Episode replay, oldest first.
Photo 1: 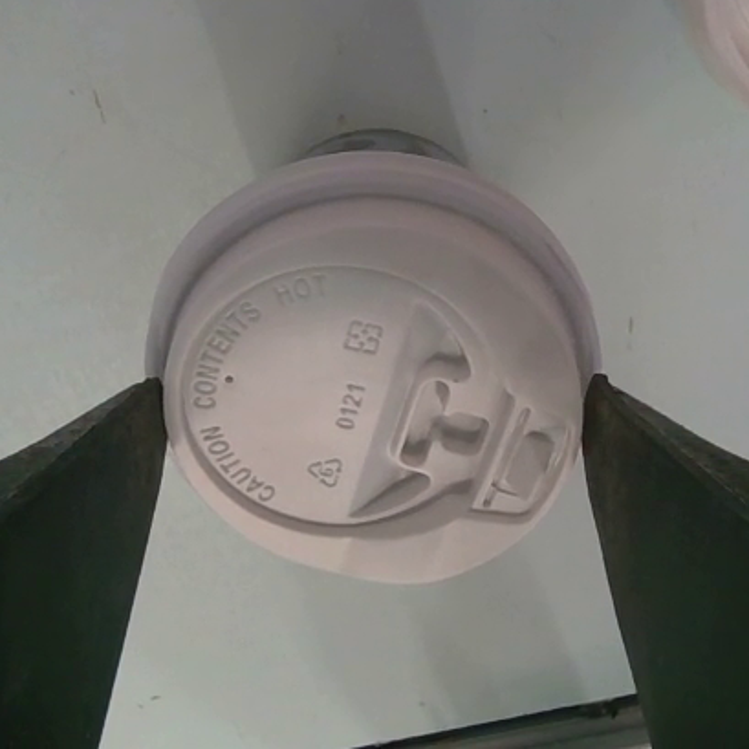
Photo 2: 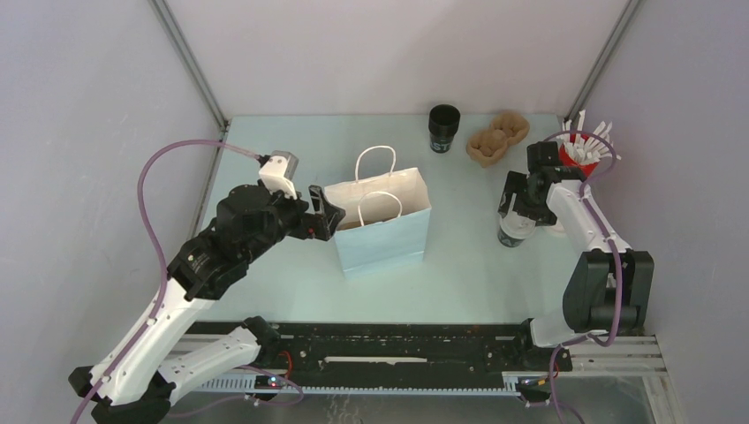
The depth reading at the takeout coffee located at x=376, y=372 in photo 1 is 0.142 metres.
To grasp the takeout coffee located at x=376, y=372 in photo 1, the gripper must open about 0.082 metres.
